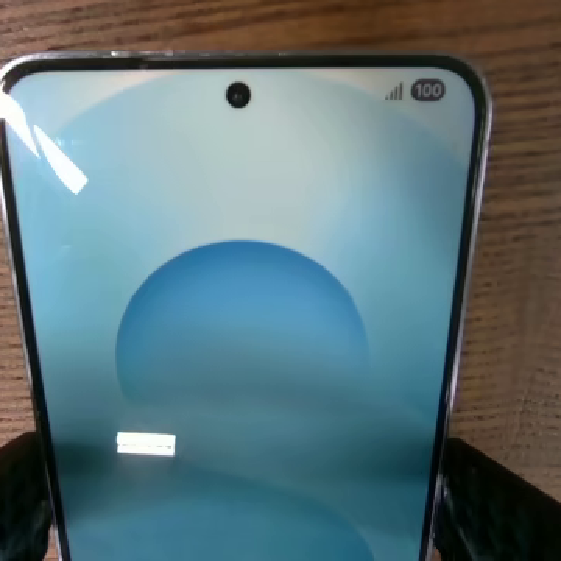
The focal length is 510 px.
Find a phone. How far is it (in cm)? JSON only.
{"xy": [239, 189], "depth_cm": 7.3}
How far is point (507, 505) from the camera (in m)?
0.073
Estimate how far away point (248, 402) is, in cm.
8.3
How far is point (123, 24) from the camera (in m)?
0.076
